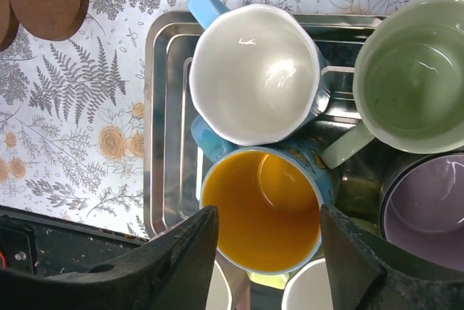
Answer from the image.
[request] Before grasping the pale green mug at pixel [438, 67], should you move the gripper right? (Y/N)
[reply] Y
[request] Distance of the mauve mug at pixel [463, 213] from the gripper fingertips (inches)? Round it.
[reply] around 8 in
[request] The pale green mug at pixel [438, 67]: how far in front of the fingers, along the direction the hand points (inches)? Round it.
[reply] around 6 in
